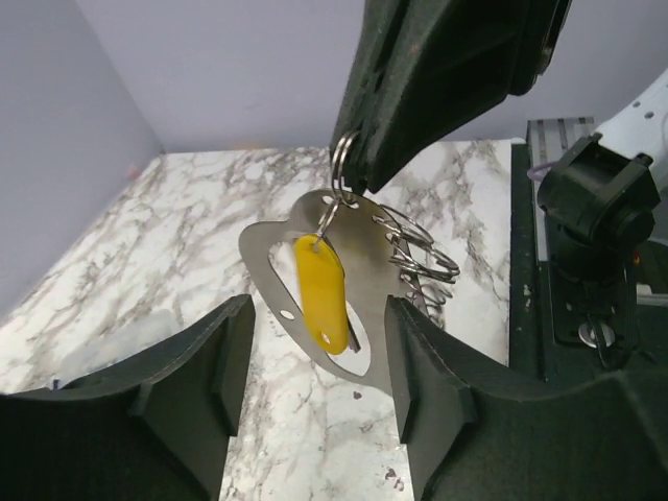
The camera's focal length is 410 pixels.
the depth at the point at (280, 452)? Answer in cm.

38.2 cm.

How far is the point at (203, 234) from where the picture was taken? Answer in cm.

64.4 cm.

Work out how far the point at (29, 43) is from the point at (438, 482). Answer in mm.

832 mm.

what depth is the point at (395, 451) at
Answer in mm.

361 mm.

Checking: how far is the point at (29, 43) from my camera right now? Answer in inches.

24.8 in.

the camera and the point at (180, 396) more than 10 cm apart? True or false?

False.

